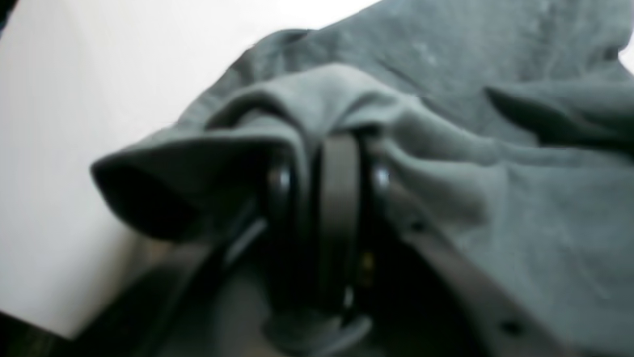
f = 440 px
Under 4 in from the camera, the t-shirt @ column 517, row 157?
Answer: no
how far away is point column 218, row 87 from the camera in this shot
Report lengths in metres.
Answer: Its depth is about 0.252 m.
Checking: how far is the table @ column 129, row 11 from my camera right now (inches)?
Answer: Approximately 10.5 in.
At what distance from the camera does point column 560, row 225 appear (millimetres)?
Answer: It's about 222 mm away.
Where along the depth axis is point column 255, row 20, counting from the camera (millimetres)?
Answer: 265 mm.
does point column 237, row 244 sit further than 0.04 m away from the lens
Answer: yes
